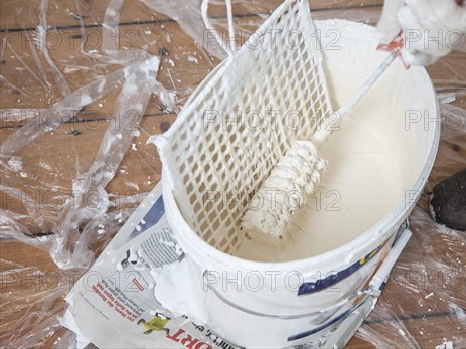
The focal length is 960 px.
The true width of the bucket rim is 11.1 inches.
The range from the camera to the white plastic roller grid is 46.6 inches.
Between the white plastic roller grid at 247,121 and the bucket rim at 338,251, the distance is 10.3 inches.
